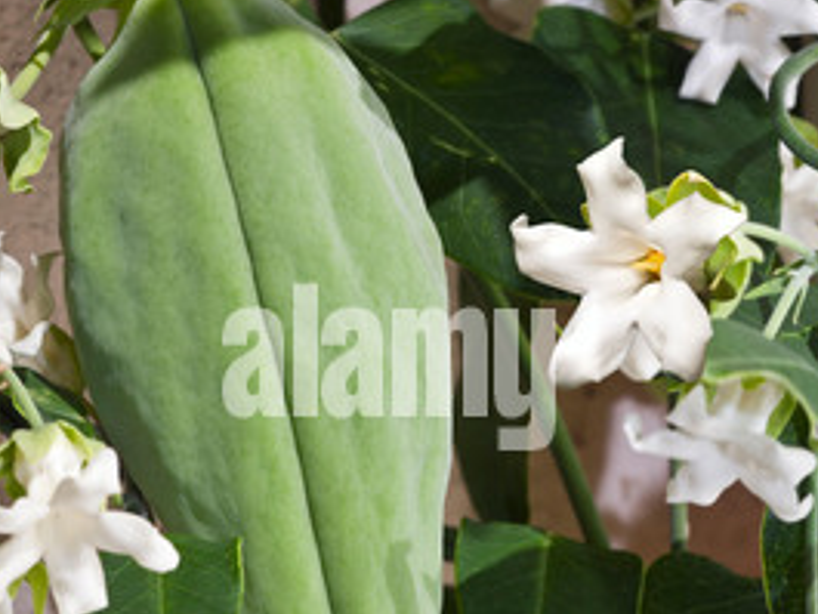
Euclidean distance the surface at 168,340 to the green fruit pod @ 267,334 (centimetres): 1.2
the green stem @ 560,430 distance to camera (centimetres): 40.3
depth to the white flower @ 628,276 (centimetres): 29.6
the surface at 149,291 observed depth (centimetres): 30.6
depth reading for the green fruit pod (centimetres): 30.7
